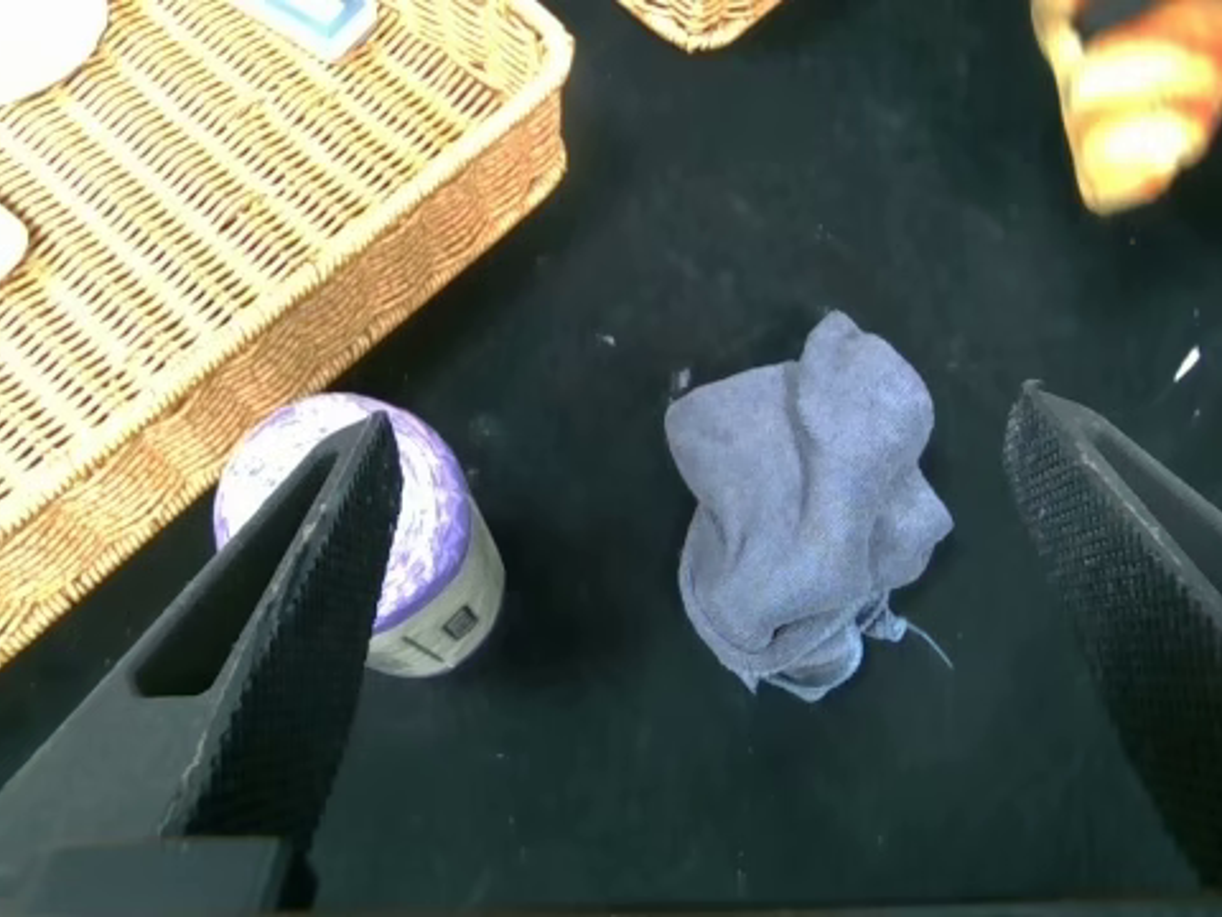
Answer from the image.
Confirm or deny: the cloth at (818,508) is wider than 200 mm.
No.
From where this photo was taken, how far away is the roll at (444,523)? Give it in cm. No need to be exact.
20 cm.
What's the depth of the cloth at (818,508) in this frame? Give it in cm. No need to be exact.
26 cm.
